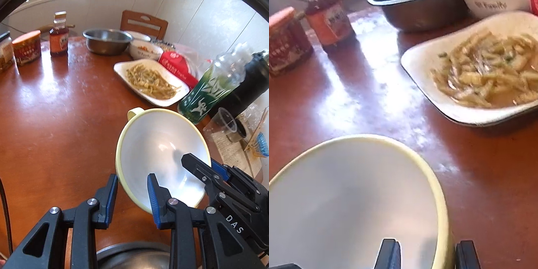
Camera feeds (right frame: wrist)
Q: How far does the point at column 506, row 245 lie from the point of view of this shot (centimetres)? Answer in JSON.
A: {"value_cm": 16.9}
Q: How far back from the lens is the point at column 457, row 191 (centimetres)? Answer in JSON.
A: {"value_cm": 21.2}
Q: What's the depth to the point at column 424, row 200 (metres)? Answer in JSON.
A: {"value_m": 0.138}
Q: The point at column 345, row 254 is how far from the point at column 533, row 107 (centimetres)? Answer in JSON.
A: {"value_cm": 16.1}
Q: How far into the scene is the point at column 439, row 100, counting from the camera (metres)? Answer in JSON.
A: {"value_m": 0.248}
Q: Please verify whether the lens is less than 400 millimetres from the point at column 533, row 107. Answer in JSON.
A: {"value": true}
